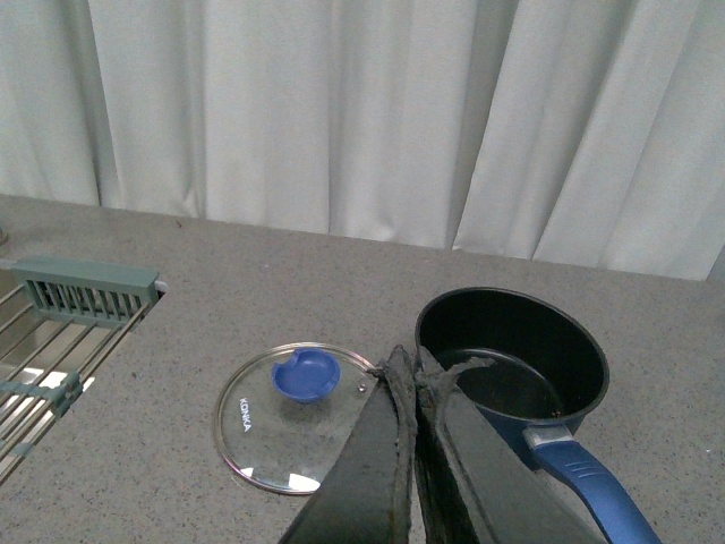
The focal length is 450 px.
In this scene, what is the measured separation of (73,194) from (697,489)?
35.92 inches

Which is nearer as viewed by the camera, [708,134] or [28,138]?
[708,134]

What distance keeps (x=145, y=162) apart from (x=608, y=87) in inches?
25.59

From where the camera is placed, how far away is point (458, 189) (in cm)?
65.7

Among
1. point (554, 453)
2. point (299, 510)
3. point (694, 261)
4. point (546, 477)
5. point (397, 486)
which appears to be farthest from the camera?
point (694, 261)

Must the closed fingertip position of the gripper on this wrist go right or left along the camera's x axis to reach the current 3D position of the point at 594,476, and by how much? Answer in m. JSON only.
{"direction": "right", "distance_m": 0.139}

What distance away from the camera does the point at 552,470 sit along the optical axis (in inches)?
12.23

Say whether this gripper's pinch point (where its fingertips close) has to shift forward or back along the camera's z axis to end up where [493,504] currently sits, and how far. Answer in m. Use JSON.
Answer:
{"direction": "back", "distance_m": 0.042}

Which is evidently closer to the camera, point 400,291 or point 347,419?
point 347,419

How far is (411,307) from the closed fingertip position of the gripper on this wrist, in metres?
0.48

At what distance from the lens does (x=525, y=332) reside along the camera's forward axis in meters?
0.48

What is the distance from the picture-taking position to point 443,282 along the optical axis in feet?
2.07

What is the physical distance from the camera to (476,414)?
7.8 cm

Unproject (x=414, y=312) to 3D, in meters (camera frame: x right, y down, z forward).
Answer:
(0.065, 0.041, 0.570)

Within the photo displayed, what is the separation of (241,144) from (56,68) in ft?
0.90

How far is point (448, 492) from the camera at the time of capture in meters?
0.07

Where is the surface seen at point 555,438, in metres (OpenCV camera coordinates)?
(0.143, 0.117, 0.333)

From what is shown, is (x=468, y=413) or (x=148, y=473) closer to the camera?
(x=468, y=413)

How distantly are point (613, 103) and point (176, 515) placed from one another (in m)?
0.63

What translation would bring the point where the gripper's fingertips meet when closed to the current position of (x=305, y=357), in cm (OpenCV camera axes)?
(-6.3, 5.4, 31.9)

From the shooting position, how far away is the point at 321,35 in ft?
1.84

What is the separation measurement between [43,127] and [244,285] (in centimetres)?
41.1

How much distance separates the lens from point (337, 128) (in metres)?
0.64

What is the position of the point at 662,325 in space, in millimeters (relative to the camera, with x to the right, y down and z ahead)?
(392, 61, 585)

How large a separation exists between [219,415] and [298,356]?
0.298 ft

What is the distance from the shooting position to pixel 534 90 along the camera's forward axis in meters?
0.56

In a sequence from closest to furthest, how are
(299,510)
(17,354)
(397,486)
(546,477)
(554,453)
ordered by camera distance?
1. (397,486)
2. (554,453)
3. (299,510)
4. (546,477)
5. (17,354)
